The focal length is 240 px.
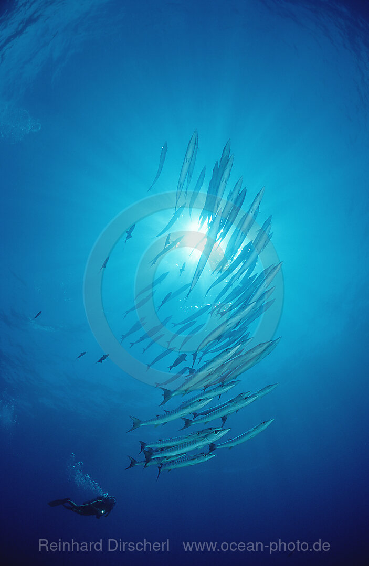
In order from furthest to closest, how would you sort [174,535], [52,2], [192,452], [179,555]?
[174,535]
[179,555]
[192,452]
[52,2]

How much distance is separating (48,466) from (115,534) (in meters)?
18.2

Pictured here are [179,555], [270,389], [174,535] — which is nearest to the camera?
[270,389]

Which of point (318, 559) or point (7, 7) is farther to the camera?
point (318, 559)

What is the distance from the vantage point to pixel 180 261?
12.8 meters

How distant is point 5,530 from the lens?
1107 inches

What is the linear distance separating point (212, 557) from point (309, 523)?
46.6ft

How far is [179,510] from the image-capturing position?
36.7 m

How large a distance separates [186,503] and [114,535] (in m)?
12.9

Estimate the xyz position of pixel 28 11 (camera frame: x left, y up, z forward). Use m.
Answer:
(4.73, 8.26, 7.40)

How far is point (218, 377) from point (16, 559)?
125 ft

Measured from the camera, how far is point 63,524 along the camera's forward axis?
3359 cm

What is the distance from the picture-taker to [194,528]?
123ft

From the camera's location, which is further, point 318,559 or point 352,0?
point 318,559

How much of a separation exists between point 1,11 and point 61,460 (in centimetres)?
3842

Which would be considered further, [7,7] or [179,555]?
[179,555]

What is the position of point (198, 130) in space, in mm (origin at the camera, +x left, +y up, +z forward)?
(-479, 5141, 8227)

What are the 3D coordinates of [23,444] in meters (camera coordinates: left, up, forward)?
(17.97, -17.97, 27.17)

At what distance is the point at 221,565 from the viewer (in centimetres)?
2986

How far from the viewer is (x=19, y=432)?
25.8m

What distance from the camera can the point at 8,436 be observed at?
26.1 meters

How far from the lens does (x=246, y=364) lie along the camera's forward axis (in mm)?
5438

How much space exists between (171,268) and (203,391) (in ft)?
26.8
